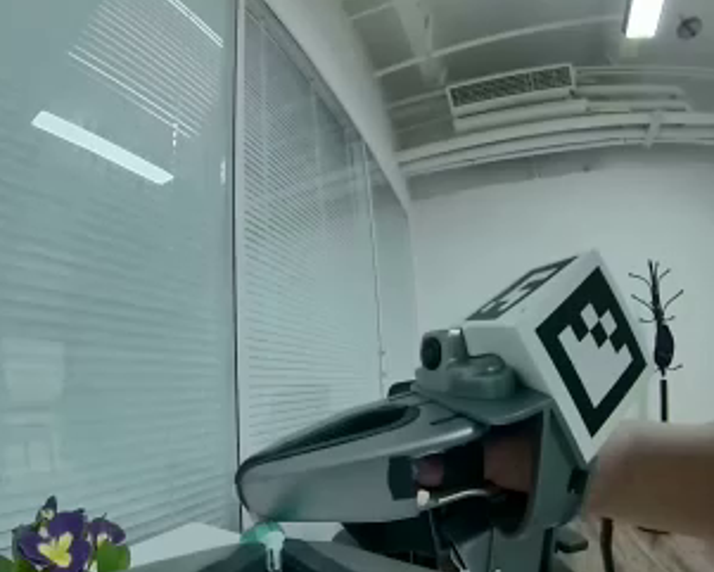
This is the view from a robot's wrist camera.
Input: What's the depth to the spot at pixel (217, 217)?
a. 23 cm
b. 73 cm
c. 33 cm
d. 49 cm
Output: b
Input: From where this photo was taken, how far away is the spot at pixel (418, 229)?
a. 306 cm
b. 195 cm
Output: a
Input: State how much farther from the camera the spot at pixel (193, 176) is than the spot at pixel (20, 371).
a. 26 cm
b. 37 cm
Output: b
Input: What's the spatial distance between the spot at pixel (20, 371) and the spot at pixel (193, 176)?
a. 31 cm
b. 50 cm
c. 19 cm
d. 11 cm
Output: b
Input: Between the spot at pixel (513, 179) and the spot at pixel (418, 229), how far is it?
a. 22 cm
b. 45 cm
c. 91 cm
Output: c
